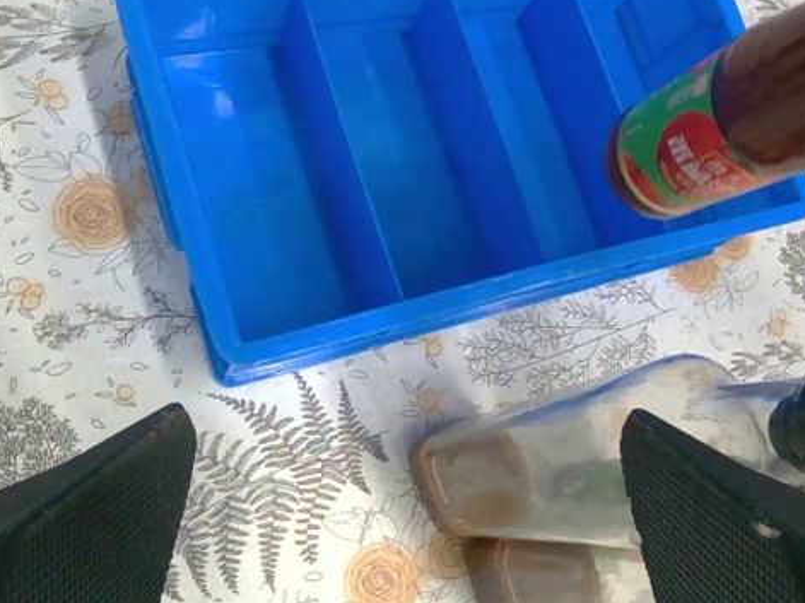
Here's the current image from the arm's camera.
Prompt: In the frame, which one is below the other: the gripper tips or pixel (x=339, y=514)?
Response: Pixel (x=339, y=514).

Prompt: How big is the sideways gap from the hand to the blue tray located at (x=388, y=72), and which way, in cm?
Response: Left: 1.7 centimetres.

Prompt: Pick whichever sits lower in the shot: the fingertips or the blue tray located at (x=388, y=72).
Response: The fingertips.

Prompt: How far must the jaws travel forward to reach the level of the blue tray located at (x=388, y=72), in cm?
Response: ~31.8 centimetres.

